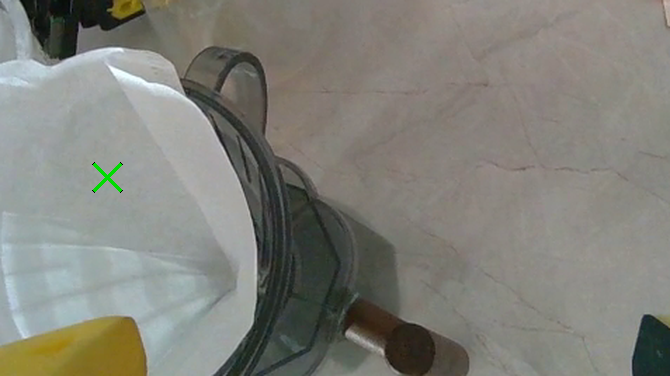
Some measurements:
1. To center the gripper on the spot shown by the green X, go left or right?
The spot shown by the green X is positioned to the gripper's left.
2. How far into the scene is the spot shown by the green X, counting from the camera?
From where the picture was taken, the spot shown by the green X is about 17 cm away.
